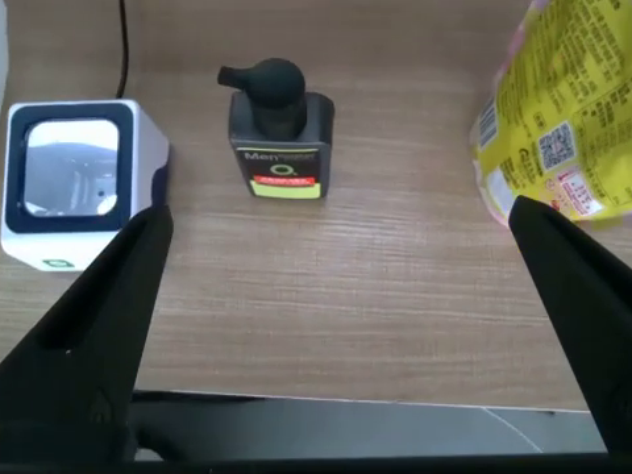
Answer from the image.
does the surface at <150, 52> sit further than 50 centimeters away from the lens No
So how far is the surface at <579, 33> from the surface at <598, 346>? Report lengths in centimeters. 21.7 centimeters
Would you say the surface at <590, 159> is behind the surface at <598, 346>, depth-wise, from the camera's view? Yes
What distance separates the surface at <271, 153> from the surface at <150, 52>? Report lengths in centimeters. 20.5 centimeters
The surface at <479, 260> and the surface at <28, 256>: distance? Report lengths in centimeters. 33.1 centimeters
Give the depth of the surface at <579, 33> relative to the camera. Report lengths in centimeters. 23.5 centimeters
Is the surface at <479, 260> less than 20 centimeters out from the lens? No
